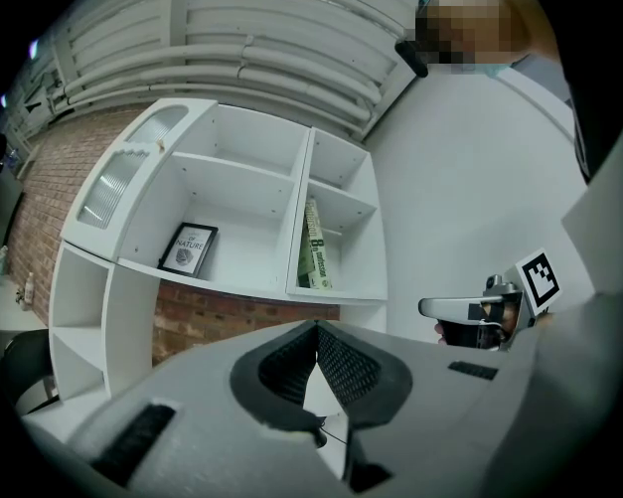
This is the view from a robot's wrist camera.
<question>Please determine how far apart the book seen at column 311, row 245 and point column 233, row 313 are.</question>
<answer>around 0.414 m</answer>
<question>please estimate depth for the book seen at column 311, row 245</question>
<answer>around 0.378 m</answer>
<question>What's the camera depth reading for point column 275, row 324?</question>
<answer>around 0.556 m</answer>
<question>Find the distance between point column 353, row 259 and the camera.</question>
<answer>around 0.569 m</answer>
<question>For this image, determine the depth of point column 313, row 120.</question>
<answer>around 1.033 m</answer>
<question>How far do you reckon point column 369, row 308 is from point column 275, row 324?</question>
<answer>around 0.363 m</answer>
<question>Please report the distance between the lens and point column 281, row 306.</question>
<answer>around 0.584 m</answer>
<question>Does point column 284, row 149 or point column 233, row 313 sit farther from the camera?</question>
<answer>point column 284, row 149</answer>
